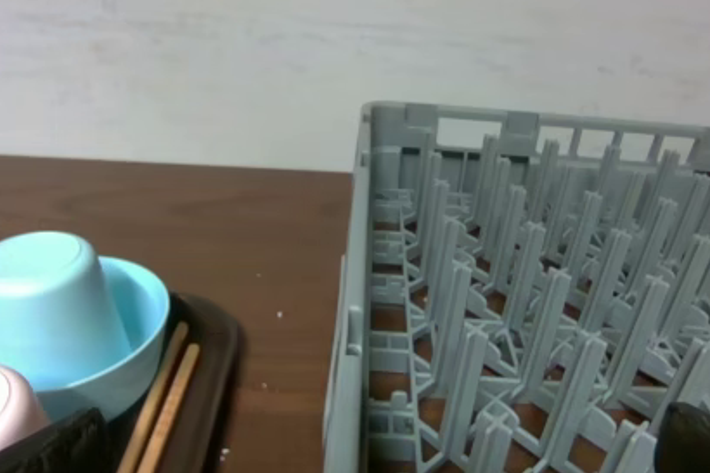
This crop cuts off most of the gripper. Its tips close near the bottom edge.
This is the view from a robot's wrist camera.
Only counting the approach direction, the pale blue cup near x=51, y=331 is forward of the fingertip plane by 0.149 metres.
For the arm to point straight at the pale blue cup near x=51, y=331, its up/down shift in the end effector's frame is 0.073 metres down.
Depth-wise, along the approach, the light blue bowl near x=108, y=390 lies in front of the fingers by 0.146 metres.
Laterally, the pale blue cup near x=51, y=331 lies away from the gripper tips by 0.151 metres to the left.
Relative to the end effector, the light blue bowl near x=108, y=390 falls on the left.
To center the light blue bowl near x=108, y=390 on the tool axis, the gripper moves 0.128 metres to the left and 0.104 metres down.
